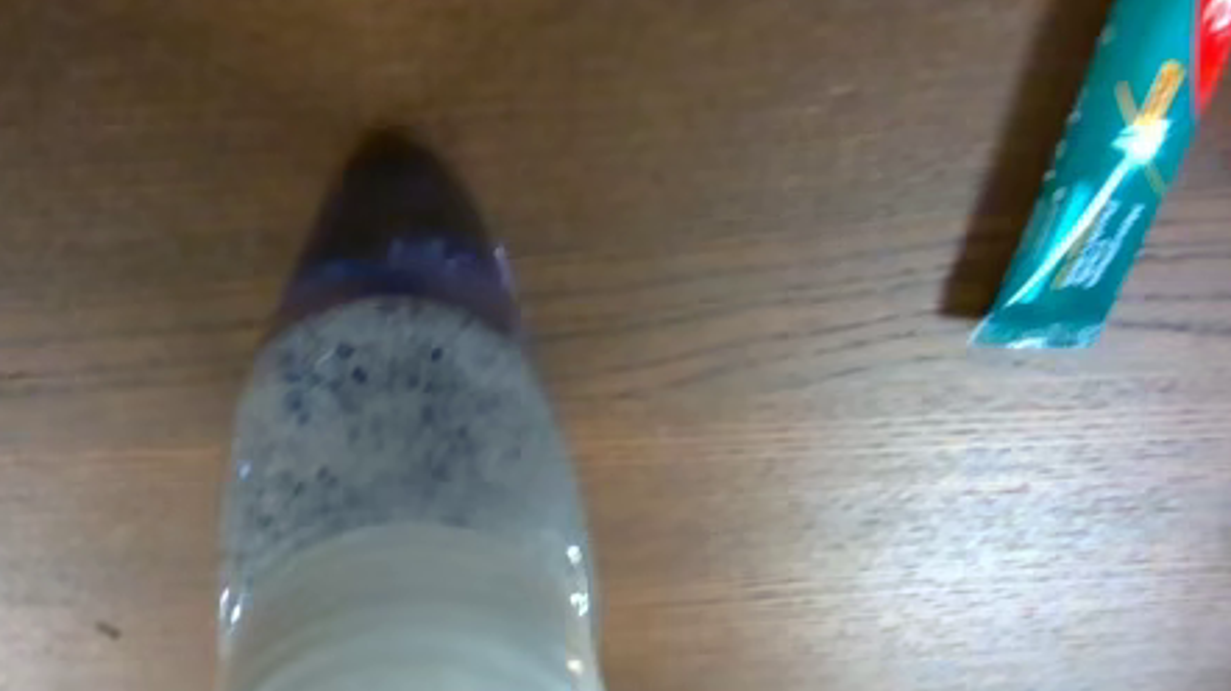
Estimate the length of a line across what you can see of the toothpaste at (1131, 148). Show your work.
Real span ≈ 2.5 cm
Endpoints: (1068, 121), (1177, 169)
Span in the image = √((1177 − 1068)² + (169 − 121)²) = 119 px
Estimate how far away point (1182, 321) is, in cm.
21.9
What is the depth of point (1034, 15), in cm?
18.3
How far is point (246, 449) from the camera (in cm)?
11.4
